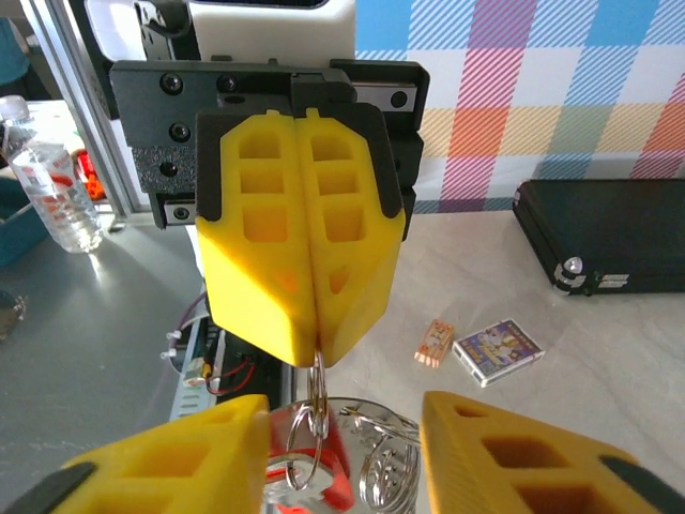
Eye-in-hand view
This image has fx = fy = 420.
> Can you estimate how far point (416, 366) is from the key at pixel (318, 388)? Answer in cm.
42.3 cm
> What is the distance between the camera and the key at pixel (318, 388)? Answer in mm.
96 mm
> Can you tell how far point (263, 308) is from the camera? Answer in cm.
9.2 cm
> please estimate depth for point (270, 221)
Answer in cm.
10.0 cm
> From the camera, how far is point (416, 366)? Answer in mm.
495 mm
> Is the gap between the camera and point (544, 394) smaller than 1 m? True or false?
True
